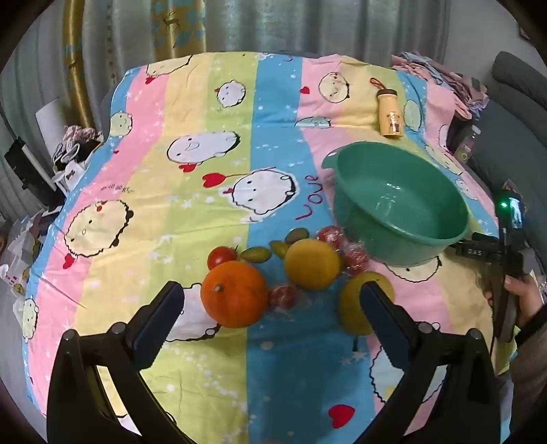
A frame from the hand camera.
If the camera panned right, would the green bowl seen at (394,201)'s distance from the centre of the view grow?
No.

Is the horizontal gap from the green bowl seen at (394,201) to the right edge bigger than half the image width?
No.

